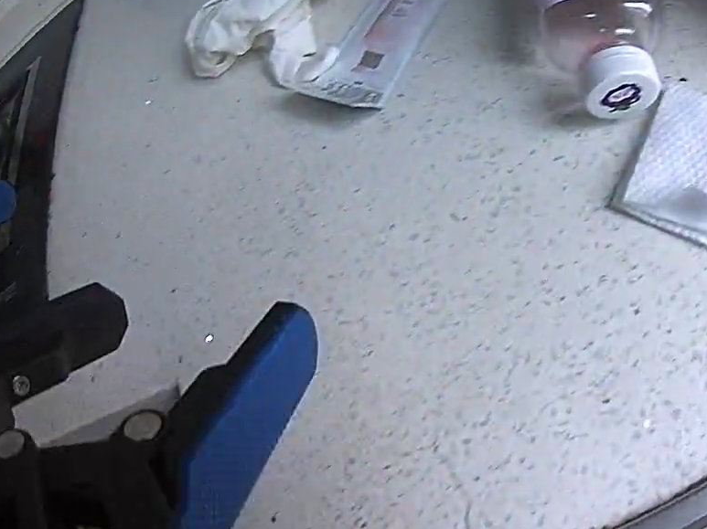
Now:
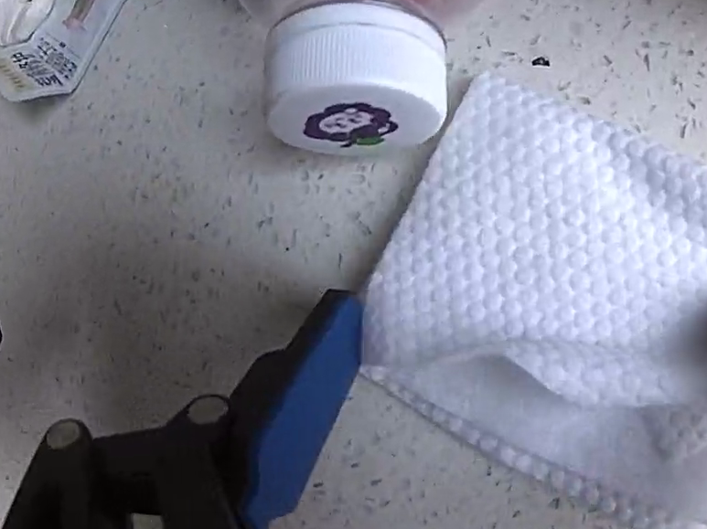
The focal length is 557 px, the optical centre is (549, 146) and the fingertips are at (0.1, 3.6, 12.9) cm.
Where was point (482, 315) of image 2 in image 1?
[687, 176]
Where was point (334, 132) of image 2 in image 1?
[613, 102]
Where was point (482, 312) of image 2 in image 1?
[687, 175]
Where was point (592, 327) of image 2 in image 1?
out of view
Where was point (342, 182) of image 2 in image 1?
[599, 134]
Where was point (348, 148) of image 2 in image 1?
[612, 112]
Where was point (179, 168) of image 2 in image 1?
[493, 140]
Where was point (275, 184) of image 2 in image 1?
[560, 140]
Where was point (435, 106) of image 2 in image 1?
[652, 90]
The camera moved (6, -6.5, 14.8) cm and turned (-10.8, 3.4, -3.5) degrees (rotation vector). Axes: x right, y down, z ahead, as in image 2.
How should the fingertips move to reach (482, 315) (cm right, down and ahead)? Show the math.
In image 1: (687, 176)
Lens distortion: small
Corrected for the turn = (687, 176) rotated by (10.8, -3.4, 3.5) degrees = (654, 78)
Parallax in y = 78 − 315 = -237 px
Pixels from centre = 78 − 146 = -68 px
Depth = (focal length × move down − pixels from centre × move ahead) / parallax = (557 × (-6.5) − (-68) × 14.8) / (-237) = (-3620.5 − (-1006.4)) / (-237) = -2614.1 / (-237) = 11.0 cm
Right of the camera ≈ -1.4 cm
Down from the camera ≈ 3.5 cm
From the fingertips = (right, down, depth) − fingertips = (-1.4, 3.5, 11.0) − (0.1, 3.6, 12.9) = (-1.5, -0.1, -1.9) cm
Would closing now pinch that exact spot? yes
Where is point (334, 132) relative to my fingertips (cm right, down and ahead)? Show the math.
In image 1: (613, 102)
Lens distortion: small
Corrected for the turn = (613, 102) rotated by (10.8, -3.4, 3.5) degrees = (587, -3)
Parallax in x = 587 − 334 = 253 px
Pixels from centre = 587 − 549 = 38 px
Depth = (focal length × move right − pixels from centre × move ahead) / parallax = (557 × 6 − 38 × 14.8) / 253 = (3342 − 562.4) / 253 = 2779.6 / 253 = 11.0 cm
Right of the camera ≈ -4.5 cm
Down from the camera ≈ -0.3 cm
From the fingertips = (right, down, depth) − fingertips = (-4.5, -0.3, 11.0) − (0.1, 3.6, 12.9) = (-4.6, -3.9, -1.9) cm
Would closing now pinch that exact spot? no
